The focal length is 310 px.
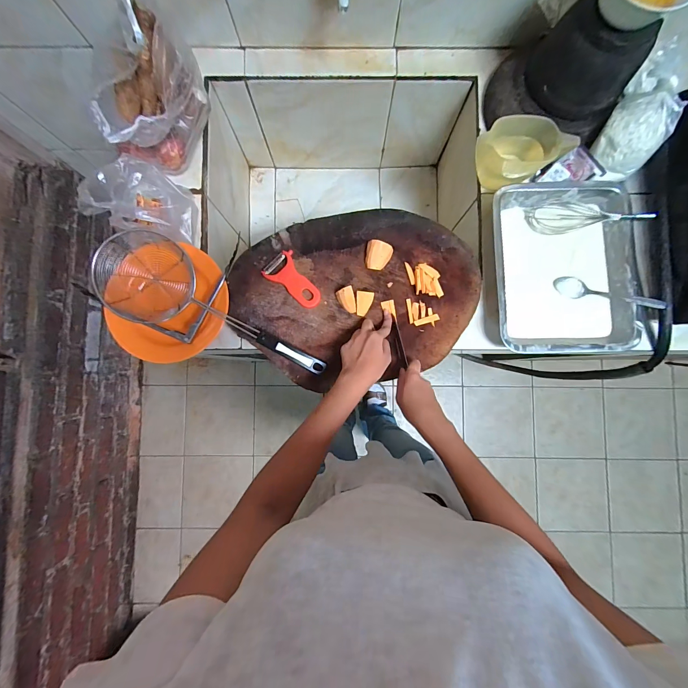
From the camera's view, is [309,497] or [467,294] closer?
[309,497]

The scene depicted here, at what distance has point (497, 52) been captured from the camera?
24.22 inches

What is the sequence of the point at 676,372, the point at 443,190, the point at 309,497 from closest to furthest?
the point at 309,497, the point at 443,190, the point at 676,372

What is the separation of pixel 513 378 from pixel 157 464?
149.7 cm

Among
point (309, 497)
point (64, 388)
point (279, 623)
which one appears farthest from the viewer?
point (64, 388)

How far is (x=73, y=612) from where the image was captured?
97.0cm

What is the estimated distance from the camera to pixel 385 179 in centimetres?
88.4

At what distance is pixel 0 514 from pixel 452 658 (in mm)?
1181

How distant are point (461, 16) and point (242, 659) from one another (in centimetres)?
90.2

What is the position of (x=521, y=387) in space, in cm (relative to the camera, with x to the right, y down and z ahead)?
(73.7, 17.9, 130.2)

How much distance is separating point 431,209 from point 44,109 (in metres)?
1.005

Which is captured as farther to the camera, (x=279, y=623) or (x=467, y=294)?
(x=467, y=294)

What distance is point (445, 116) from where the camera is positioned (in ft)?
2.321

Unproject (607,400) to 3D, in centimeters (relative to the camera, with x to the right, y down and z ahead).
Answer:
(108.4, 23.4, 129.2)

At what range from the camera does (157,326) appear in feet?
1.757

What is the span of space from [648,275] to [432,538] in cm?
65.3

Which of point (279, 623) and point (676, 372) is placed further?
point (676, 372)

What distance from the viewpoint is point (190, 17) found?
1.818ft

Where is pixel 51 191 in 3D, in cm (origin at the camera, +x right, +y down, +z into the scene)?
(-86.1, -44.8, 92.3)

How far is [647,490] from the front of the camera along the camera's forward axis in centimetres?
128.2

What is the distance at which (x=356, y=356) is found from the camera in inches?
18.80

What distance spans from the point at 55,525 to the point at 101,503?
16.8cm

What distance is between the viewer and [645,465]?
1281mm
